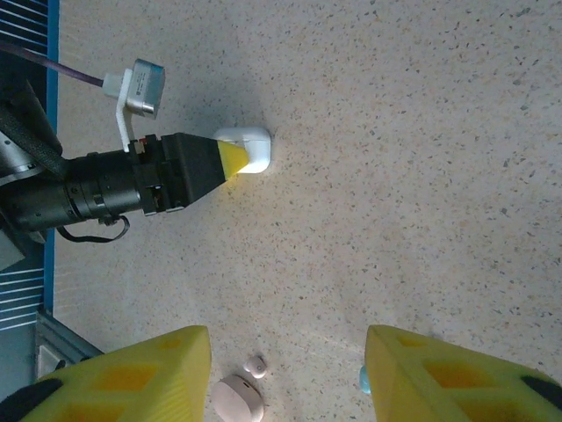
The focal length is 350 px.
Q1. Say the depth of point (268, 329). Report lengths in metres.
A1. 0.349 metres from the camera.

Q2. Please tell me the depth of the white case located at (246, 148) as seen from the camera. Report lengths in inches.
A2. 13.0 inches, roughly.

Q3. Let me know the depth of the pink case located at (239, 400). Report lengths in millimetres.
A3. Roughly 347 millimetres.

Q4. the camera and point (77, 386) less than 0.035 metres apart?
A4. no

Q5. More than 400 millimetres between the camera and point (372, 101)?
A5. no

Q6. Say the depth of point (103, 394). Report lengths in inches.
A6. Maybe 2.3 inches.

